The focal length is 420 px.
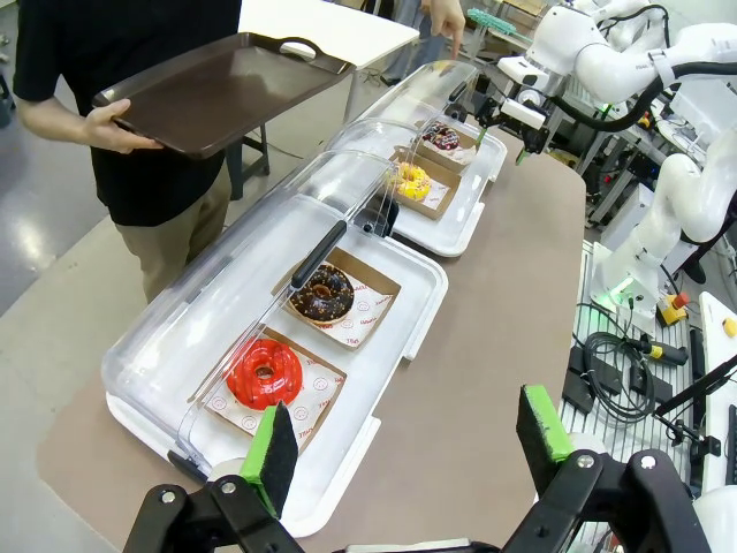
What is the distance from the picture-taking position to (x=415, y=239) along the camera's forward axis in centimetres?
68.4

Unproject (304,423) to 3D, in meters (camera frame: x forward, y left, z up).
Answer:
(0.480, 0.075, -0.170)

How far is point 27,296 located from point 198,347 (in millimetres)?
1607

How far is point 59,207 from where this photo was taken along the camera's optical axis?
1.610 m

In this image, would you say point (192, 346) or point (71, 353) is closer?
point (192, 346)

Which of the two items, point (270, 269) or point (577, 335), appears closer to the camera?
point (270, 269)

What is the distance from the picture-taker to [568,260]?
31.09 inches

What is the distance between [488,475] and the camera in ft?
1.637

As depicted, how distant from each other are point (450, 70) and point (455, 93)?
0.137 m

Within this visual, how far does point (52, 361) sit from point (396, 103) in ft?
4.848

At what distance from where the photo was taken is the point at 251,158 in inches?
80.67

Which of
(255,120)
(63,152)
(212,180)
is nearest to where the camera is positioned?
(255,120)

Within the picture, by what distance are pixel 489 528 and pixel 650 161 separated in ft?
7.688

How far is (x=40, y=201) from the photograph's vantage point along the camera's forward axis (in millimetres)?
1604

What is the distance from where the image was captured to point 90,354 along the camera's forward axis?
1.288 m

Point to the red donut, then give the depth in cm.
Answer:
(263, 371), 48.6 cm

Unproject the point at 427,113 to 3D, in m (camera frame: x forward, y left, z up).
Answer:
(0.637, -0.099, 0.274)

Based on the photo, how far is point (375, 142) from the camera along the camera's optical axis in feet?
1.869
